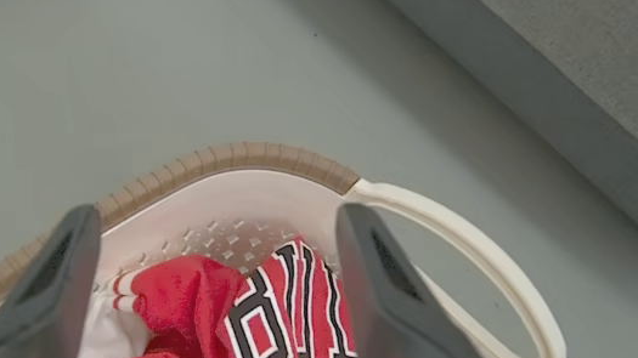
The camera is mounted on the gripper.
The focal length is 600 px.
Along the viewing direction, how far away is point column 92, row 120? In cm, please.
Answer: 39.3
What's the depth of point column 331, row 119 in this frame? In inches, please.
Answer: 18.6
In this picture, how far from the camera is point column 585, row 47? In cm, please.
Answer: 40.2
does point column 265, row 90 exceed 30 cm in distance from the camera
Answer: Yes
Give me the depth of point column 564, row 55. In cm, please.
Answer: 41.3
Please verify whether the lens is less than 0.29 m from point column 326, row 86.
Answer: No
